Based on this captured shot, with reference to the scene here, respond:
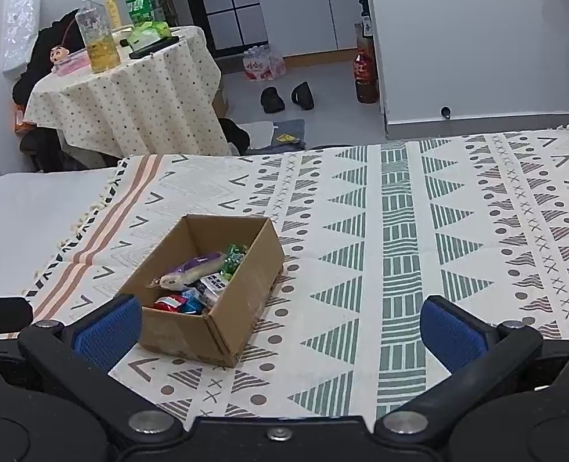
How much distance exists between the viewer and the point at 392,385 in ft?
1.513

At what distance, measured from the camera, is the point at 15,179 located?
1.208 m

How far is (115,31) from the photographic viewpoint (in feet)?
4.433

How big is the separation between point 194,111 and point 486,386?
126.8 centimetres

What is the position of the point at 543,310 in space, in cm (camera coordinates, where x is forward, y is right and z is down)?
(48.1, 33.2, 10.9)

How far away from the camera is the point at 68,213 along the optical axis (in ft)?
3.162

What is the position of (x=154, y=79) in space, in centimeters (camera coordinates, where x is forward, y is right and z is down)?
(108.7, -35.5, -40.7)

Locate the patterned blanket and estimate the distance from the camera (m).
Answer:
[442,228], 0.661 m

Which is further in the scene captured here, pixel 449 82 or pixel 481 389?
pixel 449 82

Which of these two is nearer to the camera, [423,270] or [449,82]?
[423,270]

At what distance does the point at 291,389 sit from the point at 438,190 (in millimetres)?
450

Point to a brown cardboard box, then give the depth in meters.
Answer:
(209,333), 0.477 meters

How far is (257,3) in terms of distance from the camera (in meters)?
3.183

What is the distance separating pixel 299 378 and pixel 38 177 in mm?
1084

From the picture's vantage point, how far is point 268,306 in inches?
23.79

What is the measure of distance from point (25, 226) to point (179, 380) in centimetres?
69.9

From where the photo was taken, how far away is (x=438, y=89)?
171.0 centimetres

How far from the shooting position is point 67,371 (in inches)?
2.74

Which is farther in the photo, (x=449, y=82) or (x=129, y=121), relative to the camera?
(x=449, y=82)
